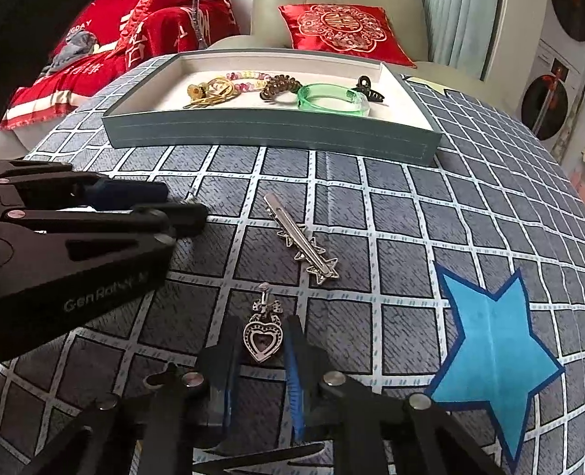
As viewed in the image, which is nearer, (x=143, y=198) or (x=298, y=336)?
(x=298, y=336)

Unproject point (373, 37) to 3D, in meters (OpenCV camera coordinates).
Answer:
(0.291, -0.672, 0.756)

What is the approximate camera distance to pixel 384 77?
32.5 centimetres

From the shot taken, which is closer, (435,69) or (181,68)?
(181,68)

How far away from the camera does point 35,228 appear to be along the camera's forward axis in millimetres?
65

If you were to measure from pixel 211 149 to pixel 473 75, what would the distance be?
1237 millimetres

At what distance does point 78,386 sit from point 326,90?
338mm

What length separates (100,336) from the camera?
114mm

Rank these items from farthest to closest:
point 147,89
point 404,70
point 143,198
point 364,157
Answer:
point 404,70, point 147,89, point 364,157, point 143,198

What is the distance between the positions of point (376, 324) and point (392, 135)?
147 mm

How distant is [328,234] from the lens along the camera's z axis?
0.166 meters

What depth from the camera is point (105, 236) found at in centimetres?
8.1

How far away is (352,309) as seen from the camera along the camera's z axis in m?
0.137

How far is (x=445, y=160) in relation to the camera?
23.8 centimetres

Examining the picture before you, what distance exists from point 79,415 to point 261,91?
321 millimetres

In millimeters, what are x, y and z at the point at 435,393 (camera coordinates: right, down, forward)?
(72, 74, 110)

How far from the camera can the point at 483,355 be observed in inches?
4.84

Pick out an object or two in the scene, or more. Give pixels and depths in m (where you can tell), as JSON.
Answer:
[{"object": "brown spiral hair tie", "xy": [280, 85]}, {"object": "silver star-studded hair clip", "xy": [300, 241], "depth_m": 0.153}, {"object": "blue star", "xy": [494, 354], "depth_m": 0.123}, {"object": "green bangle", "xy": [330, 99]}, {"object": "grey checked cloth", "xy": [360, 198], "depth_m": 0.189}, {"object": "pastel bead bracelet", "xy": [247, 76]}]
